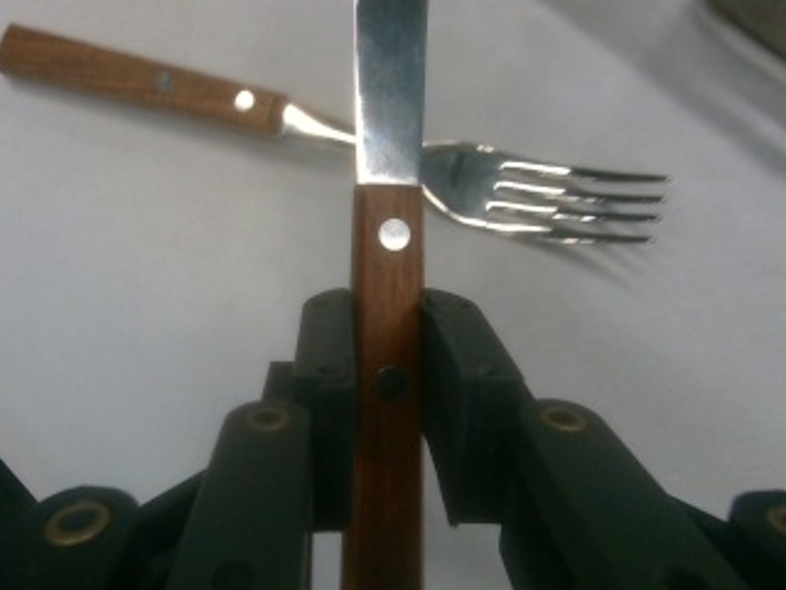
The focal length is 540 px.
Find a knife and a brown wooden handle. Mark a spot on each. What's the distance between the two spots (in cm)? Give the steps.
Knife: at (384, 534), depth ≈ 8.3 cm
Brown wooden handle: at (45, 57), depth ≈ 16.7 cm
Difference across the image ≈ 14.9 cm
Depth difference = 16.7 - 8.3 = 8.4 cm
Straight-line distance = sqrt(difference across the image^2 + depth difference^2) = sqrt(14.9^2 + 8.4^2) = 17.1 cm
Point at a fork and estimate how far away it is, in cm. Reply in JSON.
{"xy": [514, 195], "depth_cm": 15.5}
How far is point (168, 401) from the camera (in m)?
0.16
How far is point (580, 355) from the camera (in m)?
0.15
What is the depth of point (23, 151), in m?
0.17
